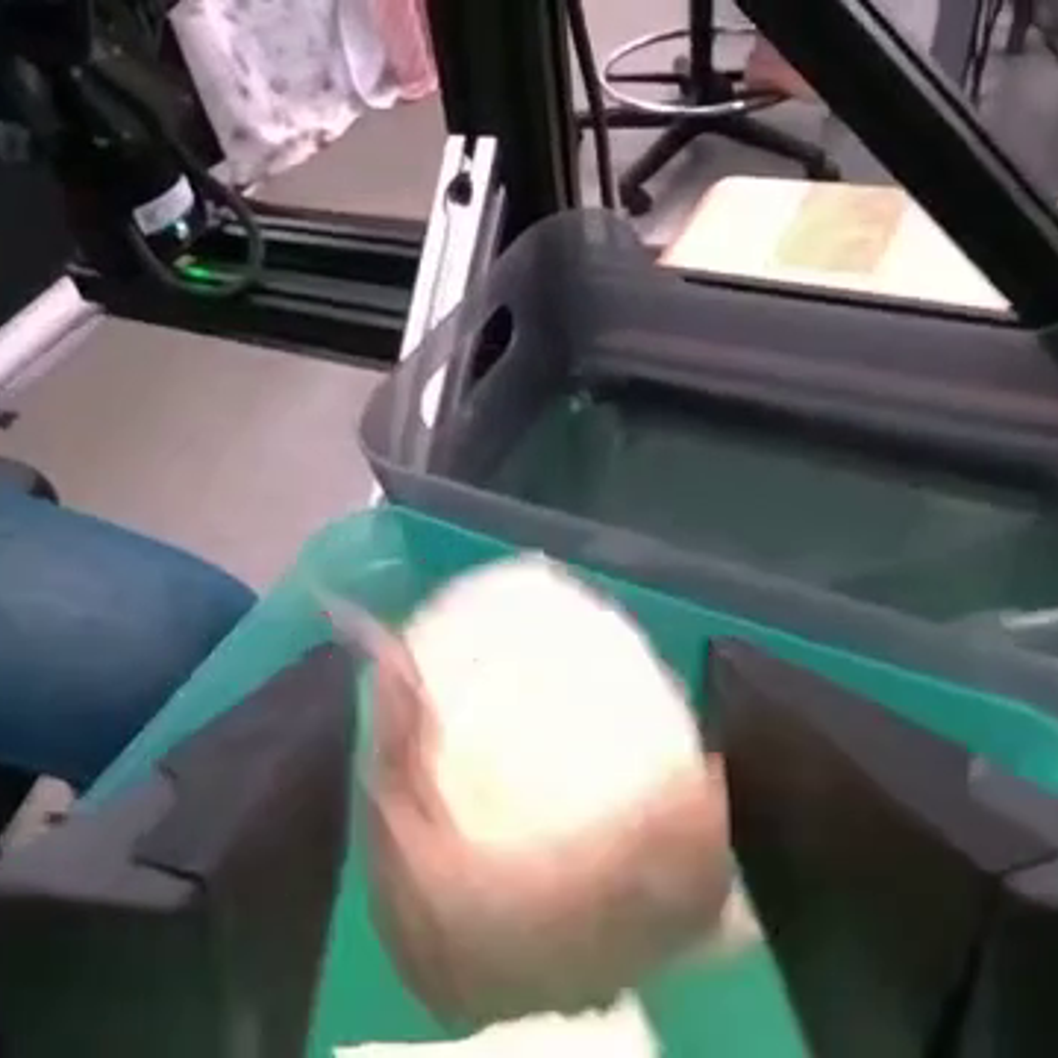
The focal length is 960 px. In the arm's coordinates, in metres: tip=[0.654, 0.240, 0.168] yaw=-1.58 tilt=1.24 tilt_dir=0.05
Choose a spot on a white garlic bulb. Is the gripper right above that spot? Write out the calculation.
White garlic bulb: pixel (530, 780)
Where the gripper would land: (515, 692)
Error right in the picture ≈ 0.000 m
Error up in the picture ≈ -0.014 m
Picture right, in the arm's axes = (cos(yaw), sin(yaw)) = (cos(-1.58), sin(-1.58)) = (-0.009, -1.000)
Picture up, in the arm's axes = (-sin(yaw), cos(yaw)) = (1.000, -0.009)
Move = error right × picture right + error up × picture up = 0.000 × (-0.009, -1.000) + (-0.014) × (1.000, -0.009) = (-0.014, 0.000) m
Target = tip + move = (0.654, 0.240) + (-0.014, 0.000) = (0.640, 0.240) m
Length of the move = √((-0.014)² + 0.000²) = 0.014 m
Lined up (within 0.02 m)? 0.014 < 0.02, so yes
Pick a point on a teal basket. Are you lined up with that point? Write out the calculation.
Teal basket: pixel (1015, 742)
Where the gripper would land: (515, 692)
Error right in the picture ≈ 0.095 m
Error up in the picture ≈ 0.049 m (measured parallel to the ground, though from here the point appears below the landing spot)
Picture right, in the arm's axes = (cos(yaw), sin(yaw)) = (cos(-1.58), sin(-1.58)) = (-0.009, -1.000)
Picture up, in the arm's axes = (-sin(yaw), cos(yaw)) = (1.000, -0.009)
Move = error right × picture right + error up × picture up = 0.095 × (-0.009, -1.000) + 0.049 × (1.000, -0.009) = (0.048, -0.095) m
Target = tip + move = (0.654, 0.240) + (0.048, -0.095) = (0.702, 0.145) m
Length of the move = √(0.048² + (-0.095)²) = 0.106 m
Lined up (within 0.02 m)? 0.106 ≥ 0.02, so no
